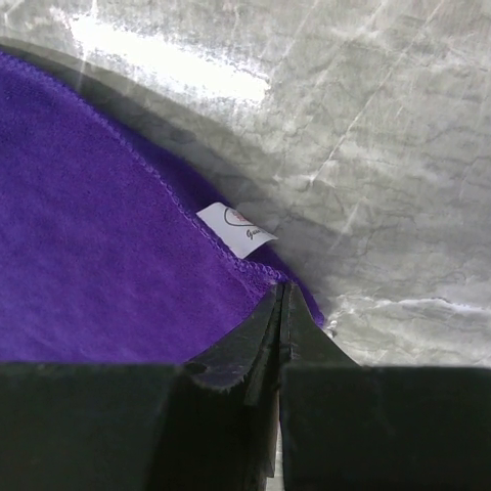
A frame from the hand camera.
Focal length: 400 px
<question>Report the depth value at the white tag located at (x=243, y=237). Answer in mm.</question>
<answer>171 millimetres or so.</answer>
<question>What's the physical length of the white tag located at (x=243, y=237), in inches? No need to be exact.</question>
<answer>Looks like 1 inch.</answer>
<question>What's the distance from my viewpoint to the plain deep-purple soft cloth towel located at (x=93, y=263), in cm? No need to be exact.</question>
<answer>Close to 22 centimetres.</answer>
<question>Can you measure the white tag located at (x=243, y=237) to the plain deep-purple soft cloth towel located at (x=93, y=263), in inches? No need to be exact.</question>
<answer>Looks like 4 inches.</answer>
